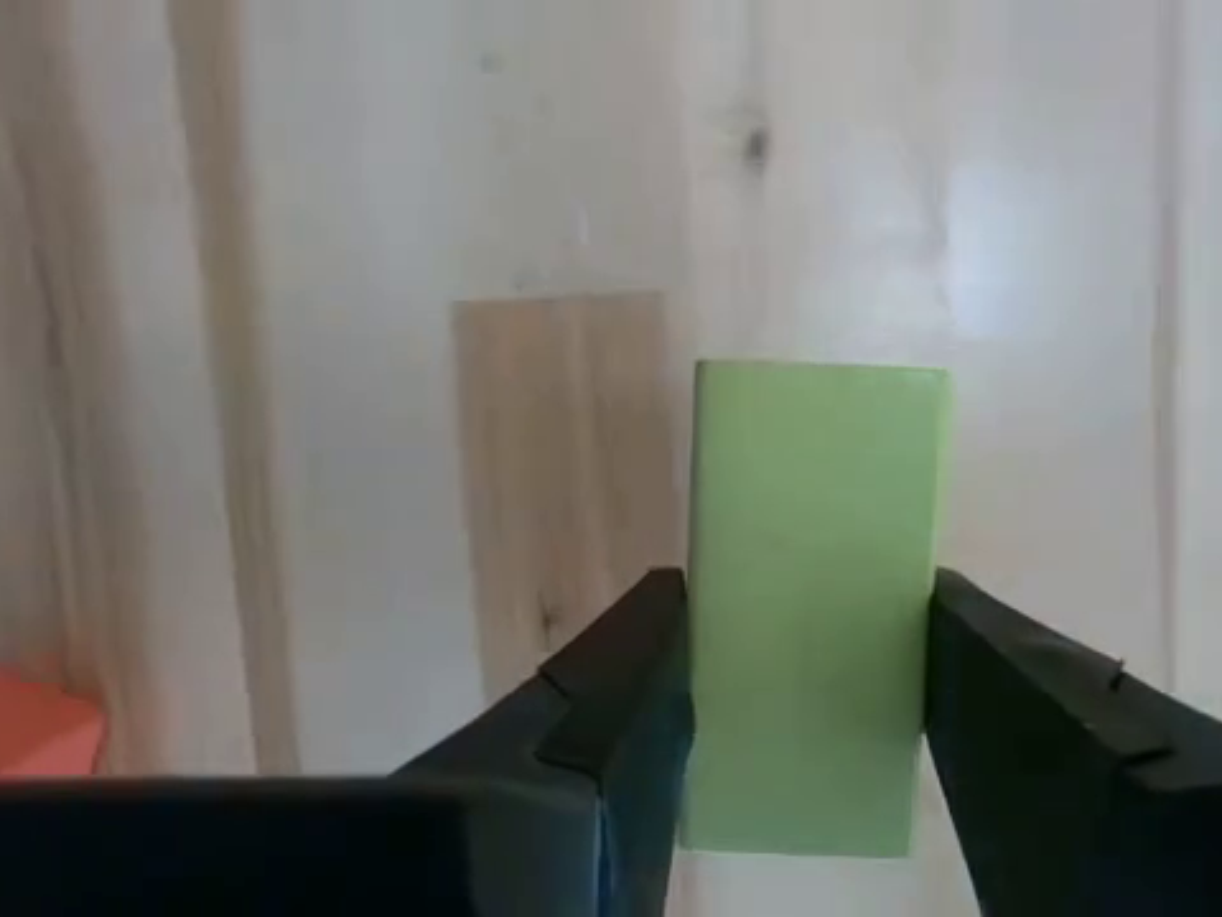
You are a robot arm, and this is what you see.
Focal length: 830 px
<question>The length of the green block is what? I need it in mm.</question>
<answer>around 57 millimeters</answer>
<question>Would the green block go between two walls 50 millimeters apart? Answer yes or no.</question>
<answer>yes</answer>
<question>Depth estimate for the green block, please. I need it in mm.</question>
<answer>around 94 millimeters</answer>
